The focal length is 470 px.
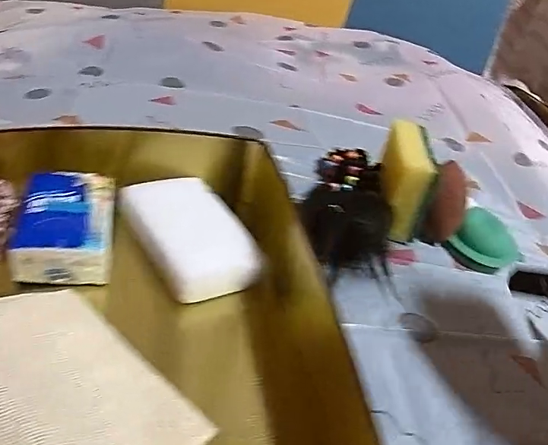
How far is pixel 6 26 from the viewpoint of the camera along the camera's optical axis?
1.975ft

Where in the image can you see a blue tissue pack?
[62,228]

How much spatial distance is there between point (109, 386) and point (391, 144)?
0.966 feet

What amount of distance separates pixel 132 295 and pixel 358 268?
0.15 m

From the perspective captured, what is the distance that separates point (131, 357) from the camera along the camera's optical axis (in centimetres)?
18.8

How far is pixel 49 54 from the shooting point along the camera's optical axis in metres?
0.52

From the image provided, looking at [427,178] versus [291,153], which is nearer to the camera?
[427,178]

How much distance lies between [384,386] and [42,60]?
1.756ft

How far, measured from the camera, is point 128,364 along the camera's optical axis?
0.18 m

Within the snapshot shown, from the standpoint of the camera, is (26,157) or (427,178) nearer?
(26,157)

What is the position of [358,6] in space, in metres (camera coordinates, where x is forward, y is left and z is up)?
(0.941, -0.168, 0.486)

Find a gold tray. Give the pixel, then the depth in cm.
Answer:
(293, 437), 19.4 cm

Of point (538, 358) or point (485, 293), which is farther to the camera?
point (485, 293)

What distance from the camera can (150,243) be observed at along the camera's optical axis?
0.25 m

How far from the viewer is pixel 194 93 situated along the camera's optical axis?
0.50m

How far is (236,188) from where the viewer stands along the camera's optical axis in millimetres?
325

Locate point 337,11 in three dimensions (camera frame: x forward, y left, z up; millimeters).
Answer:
(943, -125, 471)

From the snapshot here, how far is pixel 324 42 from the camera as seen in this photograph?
830mm

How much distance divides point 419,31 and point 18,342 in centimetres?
104.2

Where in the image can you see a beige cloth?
(66, 408)

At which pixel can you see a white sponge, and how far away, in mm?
(191,237), 259 mm
